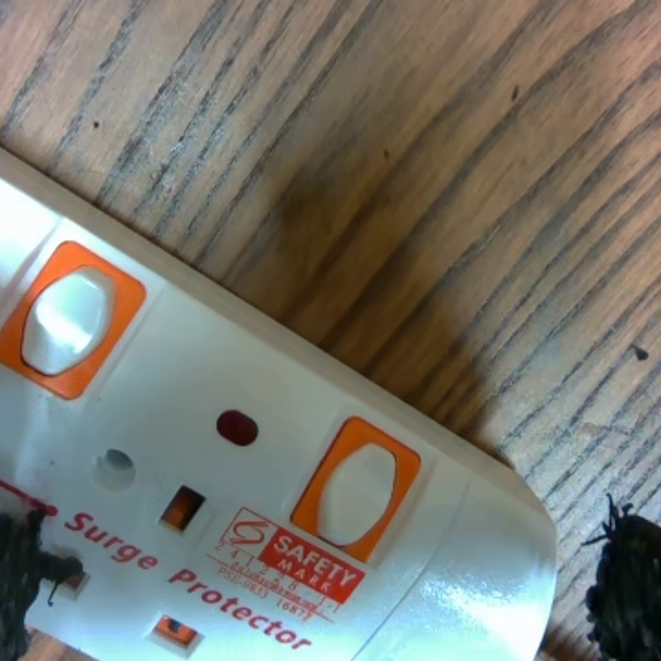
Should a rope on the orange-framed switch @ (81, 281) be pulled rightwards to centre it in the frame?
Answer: yes
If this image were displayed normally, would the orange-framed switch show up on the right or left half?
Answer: left
